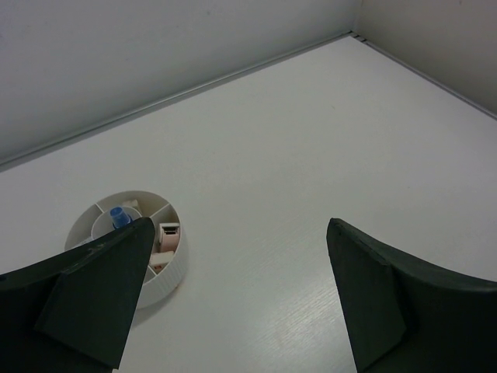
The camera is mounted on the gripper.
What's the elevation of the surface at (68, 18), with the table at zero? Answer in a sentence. Measured up from the table, the surface at (68, 18) is at 7.3 inches.
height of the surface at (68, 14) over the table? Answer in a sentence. The surface at (68, 14) is 7.5 inches above the table.
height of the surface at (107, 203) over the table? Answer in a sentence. Measured up from the table, the surface at (107, 203) is at 3.5 inches.
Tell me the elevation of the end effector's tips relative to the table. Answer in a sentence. To bring its tips level with the table, the hand must descend 12.1 inches.
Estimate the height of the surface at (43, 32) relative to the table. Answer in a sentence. Measured up from the table, the surface at (43, 32) is at 6.9 inches.
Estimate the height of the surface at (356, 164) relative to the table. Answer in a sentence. The surface at (356, 164) is 0.0 inches above the table.
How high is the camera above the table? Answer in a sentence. The camera is 17.2 inches above the table.
